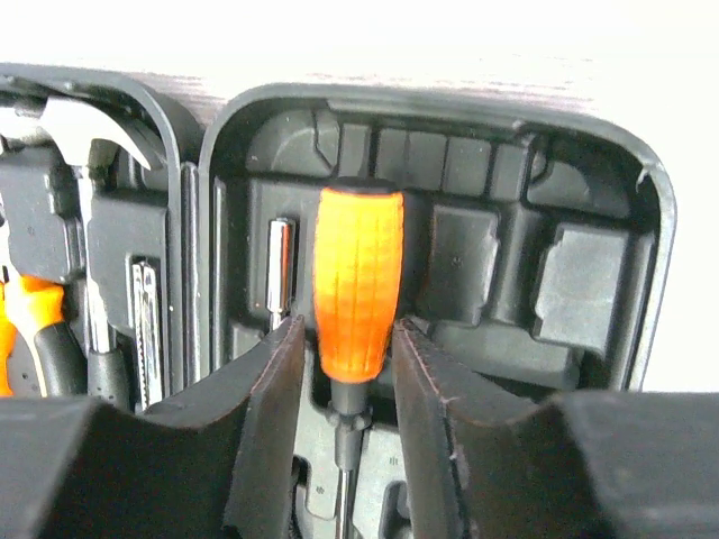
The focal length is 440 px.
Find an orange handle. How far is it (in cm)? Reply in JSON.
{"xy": [357, 236], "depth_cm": 13.1}
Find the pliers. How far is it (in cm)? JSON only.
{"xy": [30, 303], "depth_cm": 19.5}
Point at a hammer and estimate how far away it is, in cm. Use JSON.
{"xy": [88, 135], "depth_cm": 16.4}
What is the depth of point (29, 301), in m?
0.20
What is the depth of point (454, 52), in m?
0.15
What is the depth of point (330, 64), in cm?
15.9
